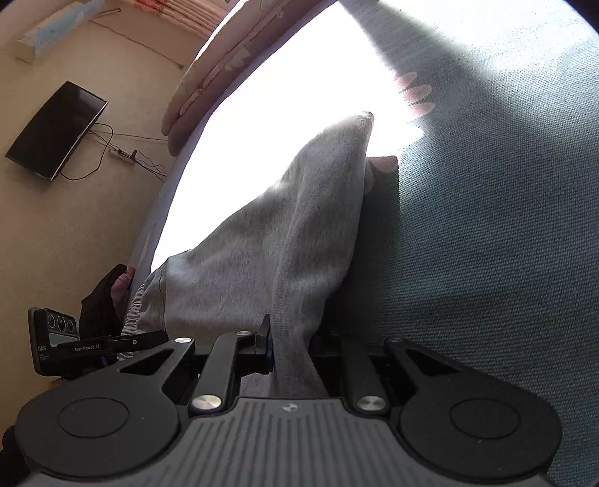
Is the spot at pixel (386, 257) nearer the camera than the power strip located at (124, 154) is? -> Yep.
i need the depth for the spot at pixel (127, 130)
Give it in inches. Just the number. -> 62.1
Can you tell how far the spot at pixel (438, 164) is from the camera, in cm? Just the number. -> 13.4
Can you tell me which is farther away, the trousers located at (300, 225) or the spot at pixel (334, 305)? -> spot at pixel (334, 305)
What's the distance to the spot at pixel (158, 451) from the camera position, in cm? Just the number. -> 4.0
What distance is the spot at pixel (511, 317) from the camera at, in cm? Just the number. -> 8.3
